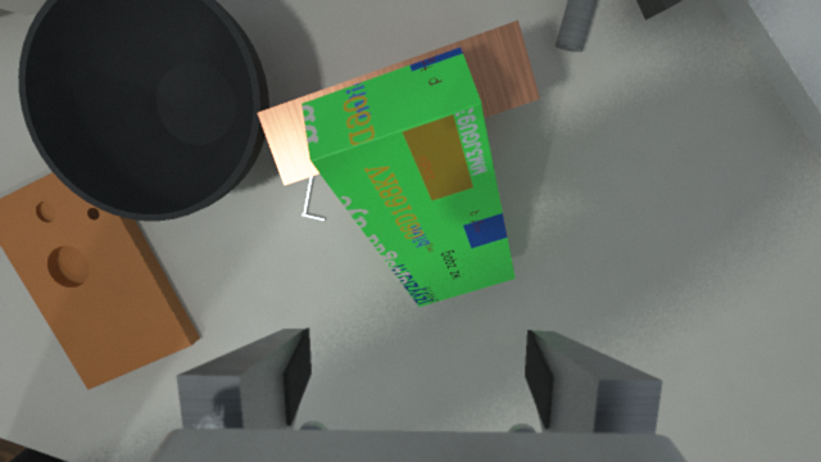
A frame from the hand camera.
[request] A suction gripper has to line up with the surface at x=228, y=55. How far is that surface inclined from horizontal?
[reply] Approximately 46°
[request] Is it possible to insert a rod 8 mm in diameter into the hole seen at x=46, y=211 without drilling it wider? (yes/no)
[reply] Yes
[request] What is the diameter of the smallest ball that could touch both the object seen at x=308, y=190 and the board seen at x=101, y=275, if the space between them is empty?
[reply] Approximately 120 mm
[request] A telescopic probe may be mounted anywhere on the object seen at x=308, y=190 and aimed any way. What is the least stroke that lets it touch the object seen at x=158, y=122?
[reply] Approximately 42 mm
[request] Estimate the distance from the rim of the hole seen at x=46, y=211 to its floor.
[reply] Approximately 5 mm
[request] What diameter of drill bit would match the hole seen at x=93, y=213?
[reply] Approximately 9 mm
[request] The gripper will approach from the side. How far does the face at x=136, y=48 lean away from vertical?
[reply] Approximately 43°
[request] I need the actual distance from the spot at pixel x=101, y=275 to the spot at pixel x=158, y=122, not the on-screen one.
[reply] Approximately 124 mm
